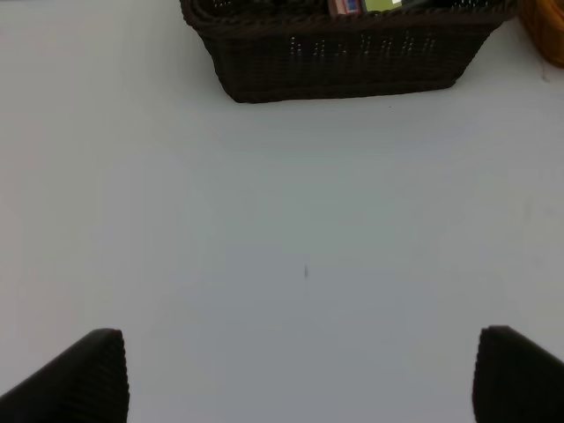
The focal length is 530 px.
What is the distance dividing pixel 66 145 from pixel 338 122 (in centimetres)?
25.2

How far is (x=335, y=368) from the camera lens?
370 millimetres

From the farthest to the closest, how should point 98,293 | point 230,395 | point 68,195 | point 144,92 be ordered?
point 144,92 → point 68,195 → point 98,293 → point 230,395

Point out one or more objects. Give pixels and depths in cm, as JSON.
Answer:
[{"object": "dark basket", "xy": [352, 62], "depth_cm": 48.5}]

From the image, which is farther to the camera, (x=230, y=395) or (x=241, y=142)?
(x=241, y=142)

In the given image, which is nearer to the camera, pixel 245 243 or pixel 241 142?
pixel 245 243

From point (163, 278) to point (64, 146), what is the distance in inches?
6.85

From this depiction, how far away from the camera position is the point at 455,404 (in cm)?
35.5

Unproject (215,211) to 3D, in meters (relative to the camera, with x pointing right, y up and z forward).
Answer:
(-0.055, -0.002, 0.449)

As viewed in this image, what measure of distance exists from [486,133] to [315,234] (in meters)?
0.194

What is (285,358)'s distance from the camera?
37.5cm

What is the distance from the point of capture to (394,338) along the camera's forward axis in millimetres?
382

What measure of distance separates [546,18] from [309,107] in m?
0.250

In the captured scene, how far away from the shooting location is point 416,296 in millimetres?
401

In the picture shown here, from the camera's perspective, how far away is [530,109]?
1.686 ft

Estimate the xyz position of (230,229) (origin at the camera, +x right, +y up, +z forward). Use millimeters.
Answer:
(-42, -17, 438)

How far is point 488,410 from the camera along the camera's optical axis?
10.4 centimetres

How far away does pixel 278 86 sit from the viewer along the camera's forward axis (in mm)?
507
